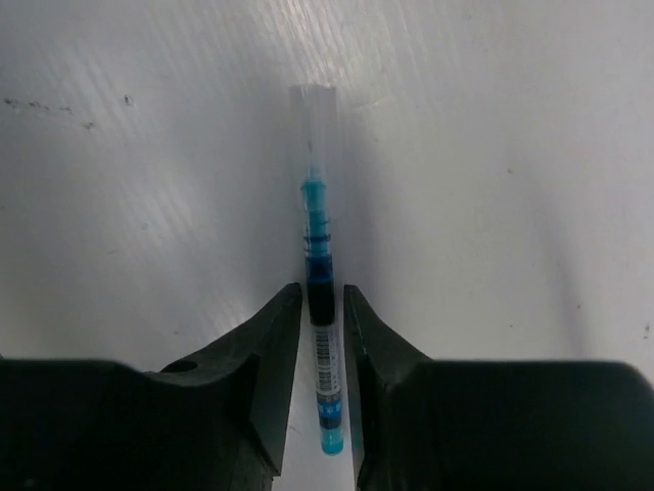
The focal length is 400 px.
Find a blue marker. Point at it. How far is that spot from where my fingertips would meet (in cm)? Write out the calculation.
Where the fingertips would meet: at (320, 294), depth ≈ 14.9 cm
Blue marker: at (312, 101), depth ≈ 13.1 cm
Ahead = object depth - fingertip depth = 13.1 - 14.9 = -1.8 cm
Right of the fingertips ≈ -0.2 cm
Down from the fingertips ≈ -6.5 cm
Straight-line distance = √(ahead² + right² + down²) = √((-1.8)² + (-0.2)² + (-6.5)²) = 6.7 cm
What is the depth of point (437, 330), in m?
0.157
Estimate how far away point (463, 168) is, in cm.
14.0
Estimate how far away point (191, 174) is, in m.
0.134
